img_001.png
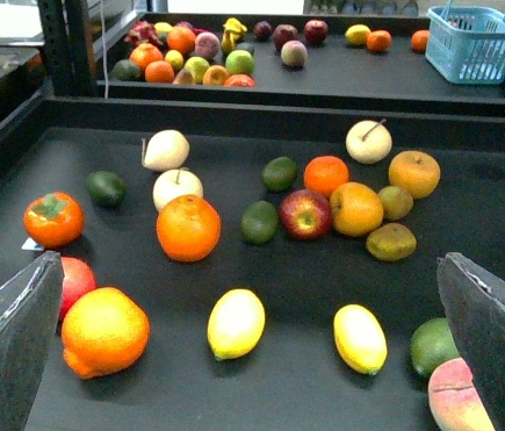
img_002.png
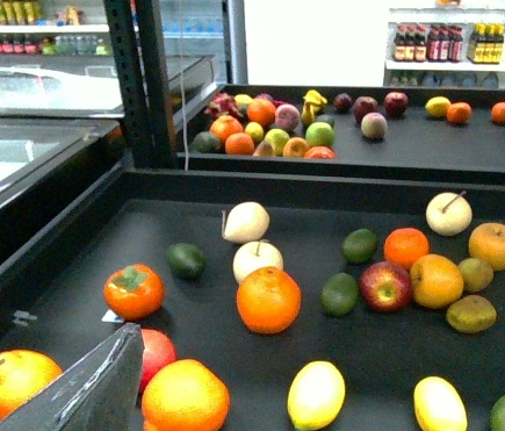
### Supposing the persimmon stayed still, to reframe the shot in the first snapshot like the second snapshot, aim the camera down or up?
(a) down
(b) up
b

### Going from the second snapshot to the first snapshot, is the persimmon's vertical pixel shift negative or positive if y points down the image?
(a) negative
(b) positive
a

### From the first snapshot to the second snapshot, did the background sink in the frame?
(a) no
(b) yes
b

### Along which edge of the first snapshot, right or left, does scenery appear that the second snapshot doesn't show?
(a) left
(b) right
b

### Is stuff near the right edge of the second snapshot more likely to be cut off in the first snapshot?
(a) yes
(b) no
b

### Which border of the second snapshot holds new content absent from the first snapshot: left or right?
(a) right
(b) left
b

